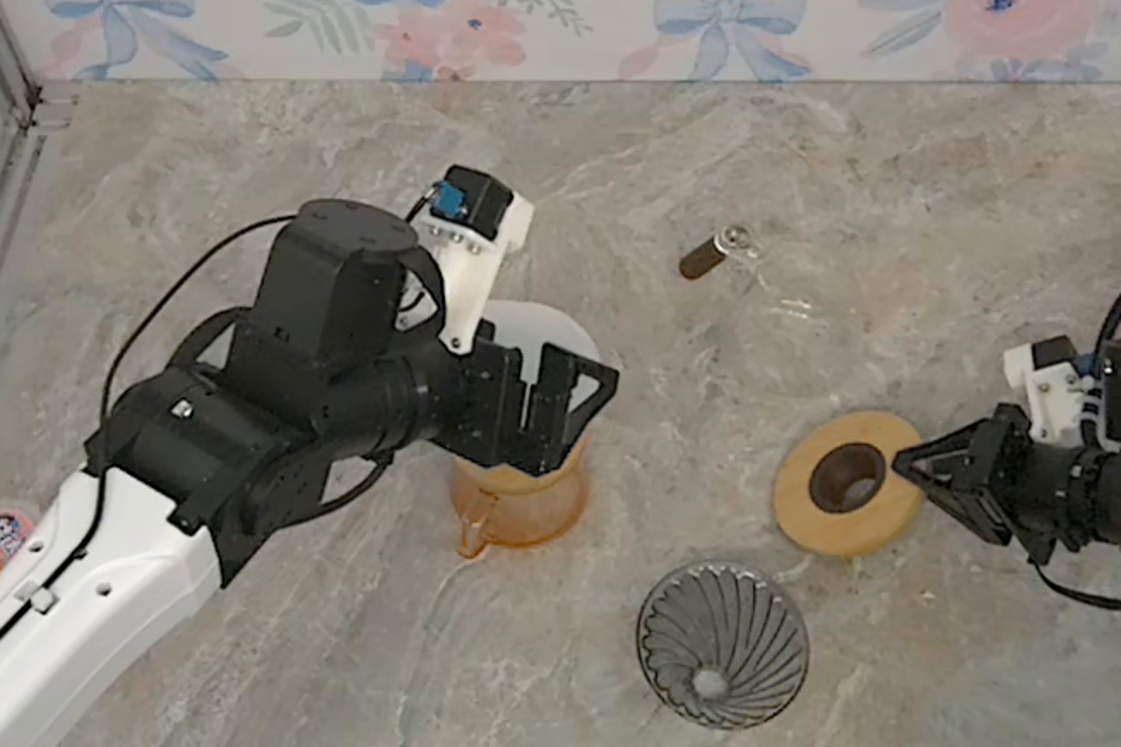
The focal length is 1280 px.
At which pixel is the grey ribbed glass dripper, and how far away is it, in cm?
(723, 643), 85.8 cm
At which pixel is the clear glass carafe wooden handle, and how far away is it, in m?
(707, 250), 1.011 m
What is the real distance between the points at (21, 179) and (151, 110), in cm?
13.3
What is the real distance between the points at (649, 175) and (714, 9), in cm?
17.2
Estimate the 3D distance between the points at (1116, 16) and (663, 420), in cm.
60.2
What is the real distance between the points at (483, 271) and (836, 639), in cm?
42.1
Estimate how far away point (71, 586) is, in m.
0.478
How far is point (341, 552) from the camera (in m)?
0.937
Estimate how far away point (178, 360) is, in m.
0.578
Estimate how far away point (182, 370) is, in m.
0.570
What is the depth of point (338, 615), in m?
0.903
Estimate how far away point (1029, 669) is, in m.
0.887
